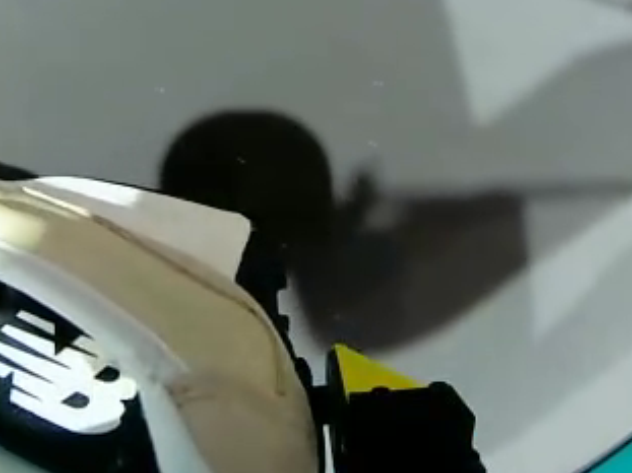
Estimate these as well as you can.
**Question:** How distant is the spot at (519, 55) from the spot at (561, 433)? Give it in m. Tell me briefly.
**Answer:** Best guess: 0.280 m.

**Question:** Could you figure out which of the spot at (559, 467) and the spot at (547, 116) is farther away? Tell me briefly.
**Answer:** It's the spot at (559, 467).

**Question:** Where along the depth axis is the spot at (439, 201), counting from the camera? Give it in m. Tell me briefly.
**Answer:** That's 0.195 m.

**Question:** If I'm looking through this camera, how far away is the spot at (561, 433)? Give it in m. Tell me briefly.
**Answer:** Close to 0.275 m.

